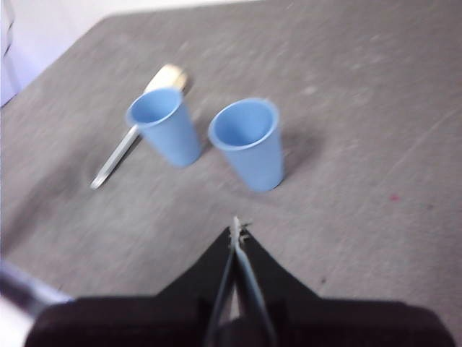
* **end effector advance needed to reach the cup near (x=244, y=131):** 310 millimeters
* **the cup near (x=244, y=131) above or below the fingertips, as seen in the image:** Above
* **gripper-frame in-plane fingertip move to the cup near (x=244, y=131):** Right 11 millimeters, down 35 millimeters
